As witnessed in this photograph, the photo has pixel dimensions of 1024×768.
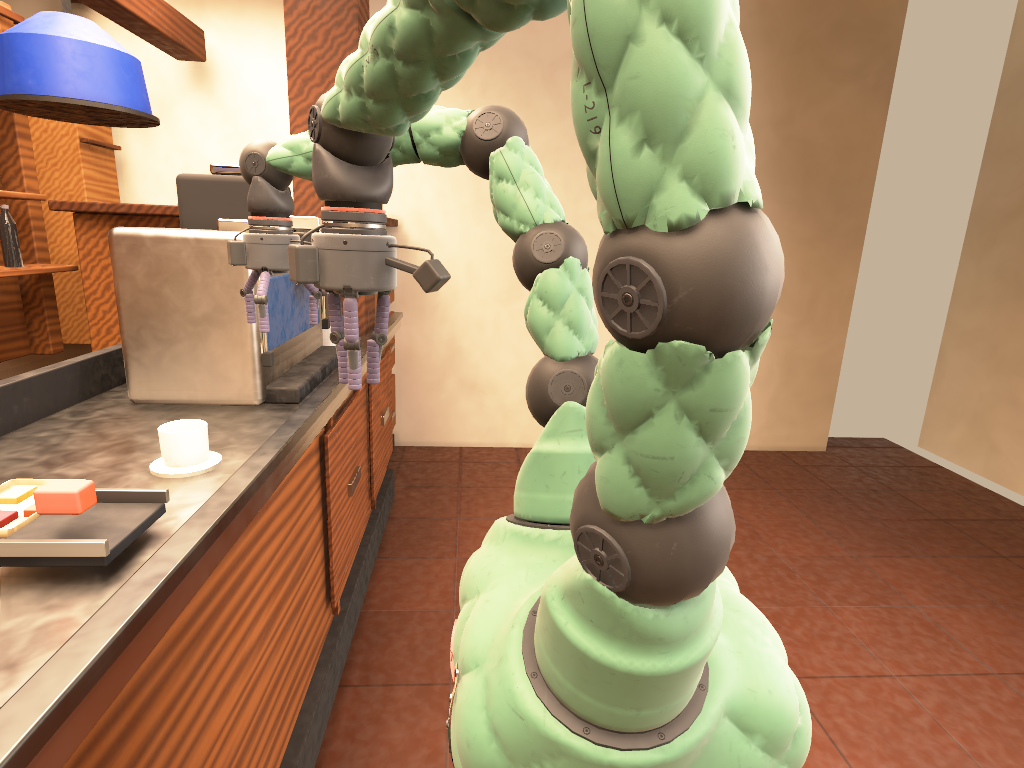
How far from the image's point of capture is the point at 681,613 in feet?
1.347

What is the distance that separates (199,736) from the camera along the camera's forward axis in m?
1.045

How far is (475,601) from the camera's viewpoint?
63.8 cm

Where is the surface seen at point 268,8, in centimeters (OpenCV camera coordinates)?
(-151.7, -234.0, 359.4)

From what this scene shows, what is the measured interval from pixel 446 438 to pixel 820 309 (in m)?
2.974

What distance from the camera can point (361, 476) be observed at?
243.0 centimetres

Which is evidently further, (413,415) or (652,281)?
(413,415)

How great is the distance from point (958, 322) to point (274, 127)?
5.187 meters

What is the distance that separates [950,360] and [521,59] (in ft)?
13.005

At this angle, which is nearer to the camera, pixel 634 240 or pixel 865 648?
pixel 634 240

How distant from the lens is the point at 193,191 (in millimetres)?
1600

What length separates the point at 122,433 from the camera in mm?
1329

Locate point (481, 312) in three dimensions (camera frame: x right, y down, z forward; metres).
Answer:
(-0.220, -0.515, 4.157)

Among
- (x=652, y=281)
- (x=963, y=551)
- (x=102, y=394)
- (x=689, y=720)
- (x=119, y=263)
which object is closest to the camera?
(x=652, y=281)

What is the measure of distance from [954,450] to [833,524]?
1899 millimetres

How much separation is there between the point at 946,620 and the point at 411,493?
9.075 ft

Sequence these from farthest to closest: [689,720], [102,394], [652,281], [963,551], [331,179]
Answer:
[963,551]
[102,394]
[331,179]
[689,720]
[652,281]

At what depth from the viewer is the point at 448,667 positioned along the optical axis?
2.151m

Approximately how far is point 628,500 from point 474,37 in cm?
31.7

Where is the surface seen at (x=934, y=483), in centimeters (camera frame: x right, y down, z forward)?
(297.6, 70.1, 406.4)

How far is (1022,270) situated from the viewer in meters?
3.949

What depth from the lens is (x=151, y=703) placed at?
88.1 centimetres

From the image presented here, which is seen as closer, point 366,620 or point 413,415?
point 366,620
